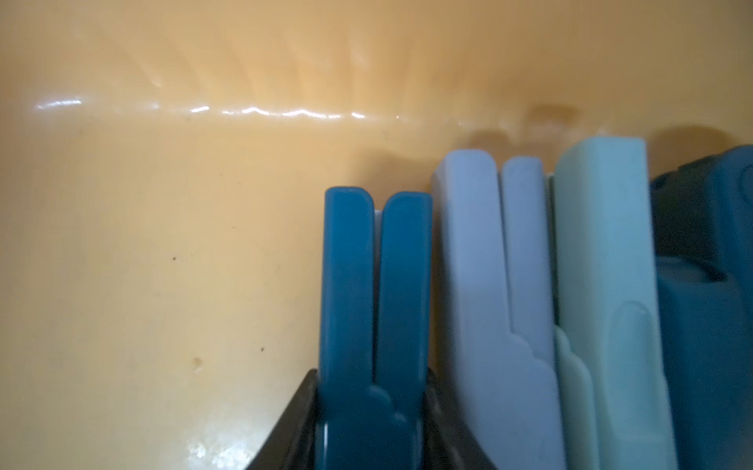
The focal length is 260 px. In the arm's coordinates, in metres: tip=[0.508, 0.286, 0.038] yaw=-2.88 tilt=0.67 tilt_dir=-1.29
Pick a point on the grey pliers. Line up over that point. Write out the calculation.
Grey pliers: at (493, 264)
Where the gripper would land: (373, 383)
Error right in the picture ≈ 0.037 m
Error up in the picture ≈ 0.038 m
Picture right, in the arm's axes = (cos(yaw), sin(yaw)) = (cos(-2.88), sin(-2.88)) = (-0.966, -0.259)
Picture up, in the arm's axes = (-sin(yaw), cos(yaw)) = (0.259, -0.966)
Move = error right · picture right + error up · picture up = 0.037 · (-0.966, -0.259) + 0.038 · (0.259, -0.966) = (-0.026, -0.046) m
New position = tip + move = (0.508, 0.286) + (-0.026, -0.046) = (0.482, 0.240) m
Length of the move = √((-0.026)² + (-0.046)²) = 0.053 m
Already lined up (within 0.02 m)? 0.053 ≥ 0.02, so no
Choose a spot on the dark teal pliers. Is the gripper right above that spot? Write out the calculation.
Dark teal pliers: at (375, 285)
Where the gripper would land: (373, 383)
Error right in the picture ≈ 0.000 m
Error up in the picture ≈ 0.032 m
Picture right, in the arm's axes = (cos(yaw), sin(yaw)) = (cos(-2.88), sin(-2.88)) = (-0.966, -0.259)
Picture up, in the arm's axes = (-sin(yaw), cos(yaw)) = (0.259, -0.966)
Move = error right · picture right + error up · picture up = 0.000 · (-0.966, -0.259) + 0.032 · (0.259, -0.966) = (0.008, -0.031) m
New position = tip + move = (0.508, 0.286) + (0.008, -0.031) = (0.516, 0.255) m
Length of the move = √(0.008² + (-0.031)²) = 0.032 m
Lined up (within 0.02 m)? 0.032 ≥ 0.02, so no
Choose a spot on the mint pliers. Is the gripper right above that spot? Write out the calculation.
Mint pliers: at (603, 264)
Where the gripper would land: (373, 383)
Error right in the picture ≈ 0.067 m
Error up in the picture ≈ 0.038 m
Picture right, in the arm's axes = (cos(yaw), sin(yaw)) = (cos(-2.88), sin(-2.88)) = (-0.966, -0.259)
Picture up, in the arm's axes = (-sin(yaw), cos(yaw)) = (0.259, -0.966)
Move = error right · picture right + error up · picture up = 0.067 · (-0.966, -0.259) + 0.038 · (0.259, -0.966) = (-0.055, -0.054) m
New position = tip + move = (0.508, 0.286) + (-0.055, -0.054) = (0.453, 0.232) m
Length of the move = √((-0.055)² + (-0.054)²) = 0.077 m
Lined up (within 0.02 m)? 0.077 ≥ 0.02, so no
